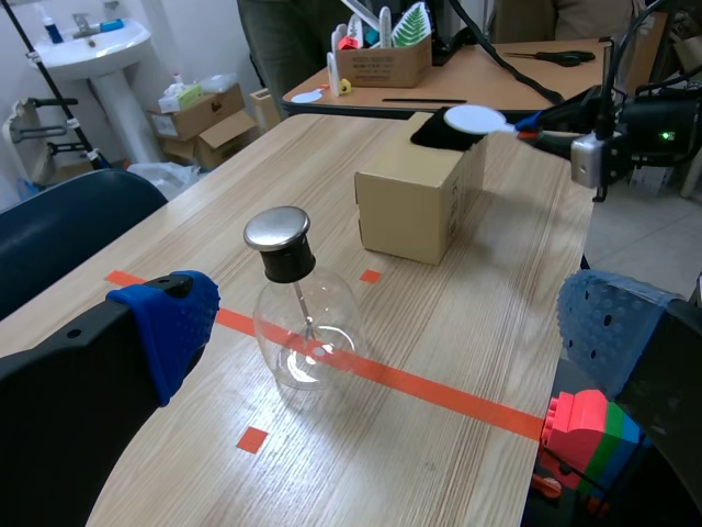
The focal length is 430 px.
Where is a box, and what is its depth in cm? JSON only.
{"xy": [418, 191], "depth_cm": 44.0}
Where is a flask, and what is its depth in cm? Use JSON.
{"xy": [308, 326], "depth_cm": 34.8}
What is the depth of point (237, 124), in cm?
229.6
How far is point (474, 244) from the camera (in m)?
0.51
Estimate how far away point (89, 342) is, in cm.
7.1
